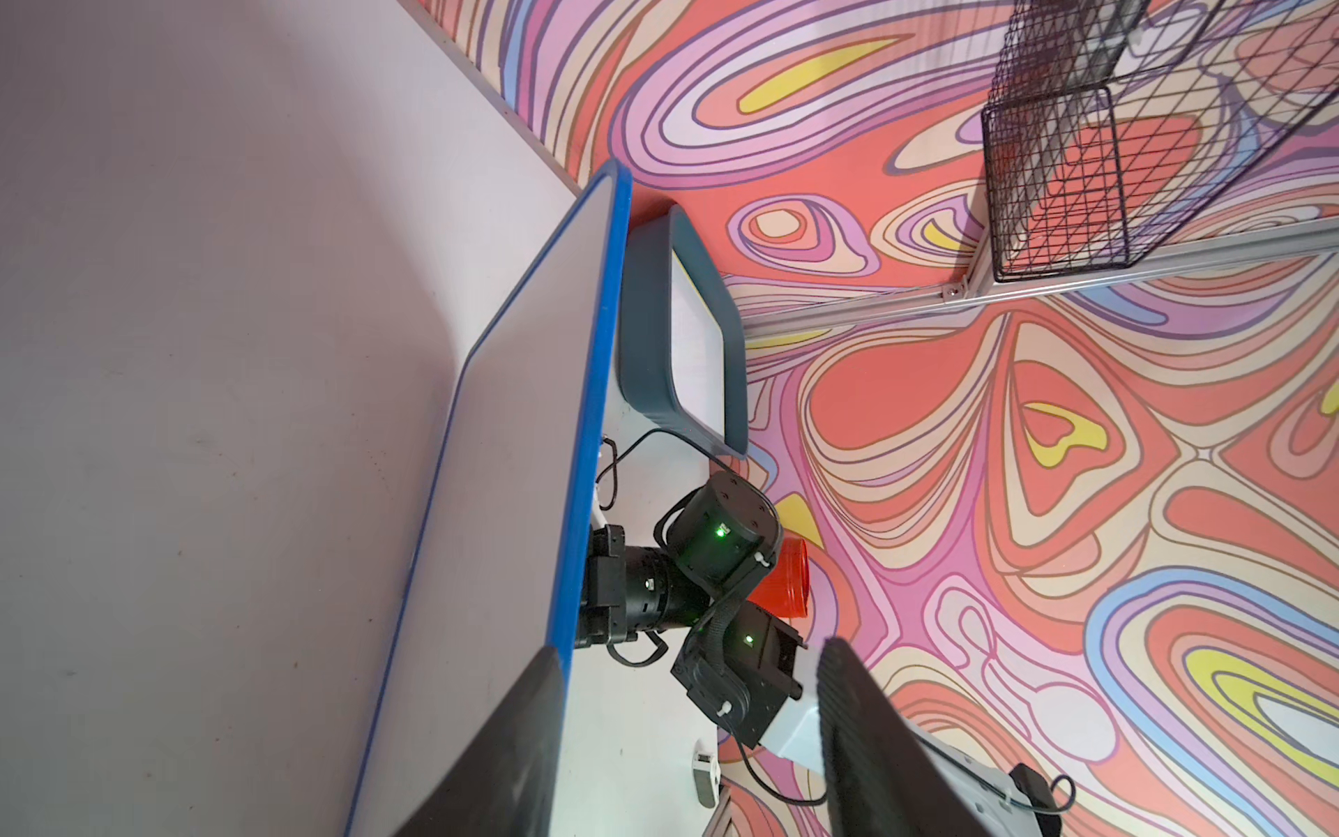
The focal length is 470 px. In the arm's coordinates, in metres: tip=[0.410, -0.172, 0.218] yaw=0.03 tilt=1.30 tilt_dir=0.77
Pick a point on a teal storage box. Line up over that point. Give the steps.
Teal storage box: pixel (645, 340)
Spot straight below the gripper: (130, 615)
Offset right in the picture ≈ 0.338 m
Offset up in the picture ≈ 0.217 m
Picture right, in the arm's axes = (cos(yaw), sin(yaw)) = (cos(0.03), sin(0.03)) = (1.000, 0.030)
Picture up, in the arm's axes = (-sin(yaw), cos(yaw)) = (-0.030, 1.000)
Move = offset right · picture right + offset up · picture up = 0.338 · (1.000, 0.030) + 0.217 · (-0.030, 1.000) = (0.331, 0.227) m
Target = tip + move = (0.410, -0.172) + (0.331, 0.227) = (0.741, 0.055) m
Length of the move = √(0.331² + 0.227²) = 0.401 m
Lined up to begin with (within 0.02 m)? 0.401 ≥ 0.02, so no
